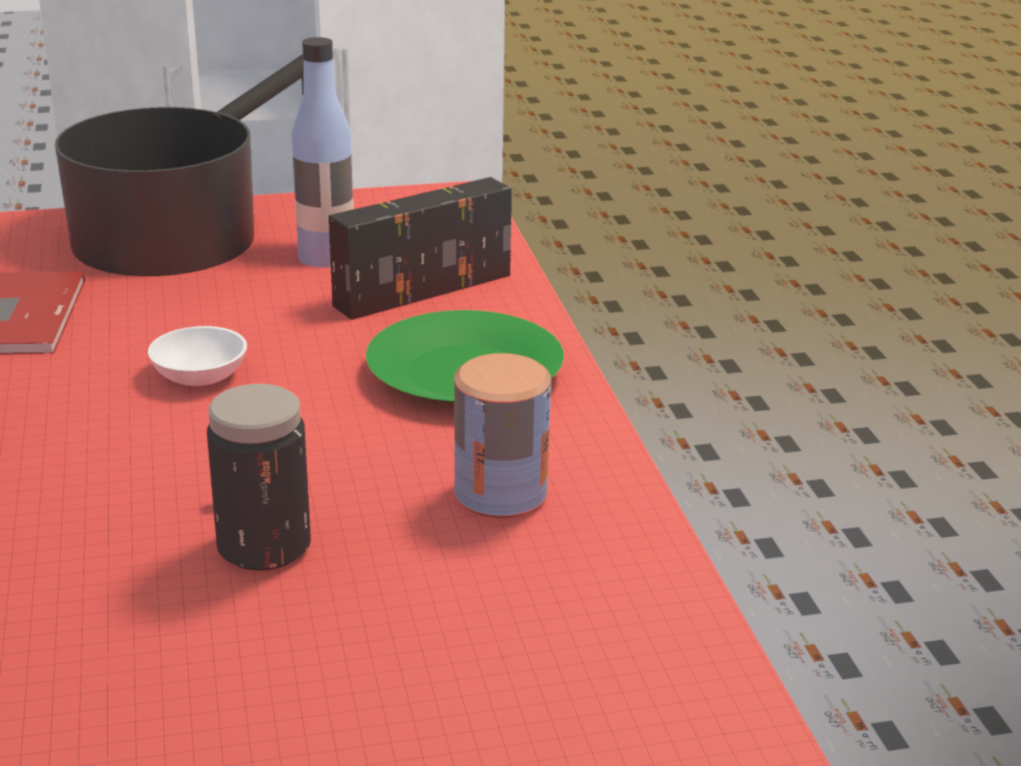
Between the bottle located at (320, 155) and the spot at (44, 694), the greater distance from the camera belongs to the bottle located at (320, 155).
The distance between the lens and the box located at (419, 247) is 1.5 metres.
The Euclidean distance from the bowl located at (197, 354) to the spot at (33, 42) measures 4.2 metres.
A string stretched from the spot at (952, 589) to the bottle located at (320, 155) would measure 1.5 metres.
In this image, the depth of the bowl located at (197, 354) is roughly 1.4 metres.
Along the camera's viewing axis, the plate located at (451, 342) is 1.5 metres out.
